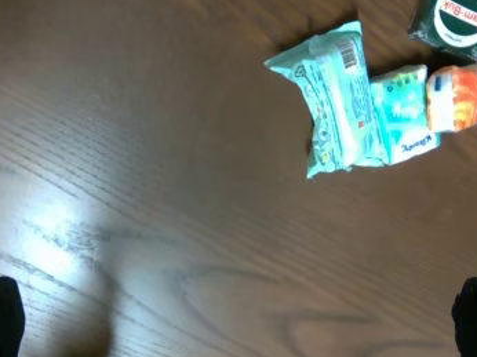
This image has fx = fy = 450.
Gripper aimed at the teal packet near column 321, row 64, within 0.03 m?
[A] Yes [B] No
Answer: [B] No
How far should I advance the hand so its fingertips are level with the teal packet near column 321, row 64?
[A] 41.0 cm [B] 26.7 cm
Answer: [B] 26.7 cm
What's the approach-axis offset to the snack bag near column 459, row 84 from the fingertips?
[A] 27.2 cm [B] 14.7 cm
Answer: [A] 27.2 cm
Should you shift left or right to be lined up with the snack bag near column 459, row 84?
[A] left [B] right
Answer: [B] right
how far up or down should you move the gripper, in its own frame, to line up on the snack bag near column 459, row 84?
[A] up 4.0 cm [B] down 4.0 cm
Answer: [B] down 4.0 cm
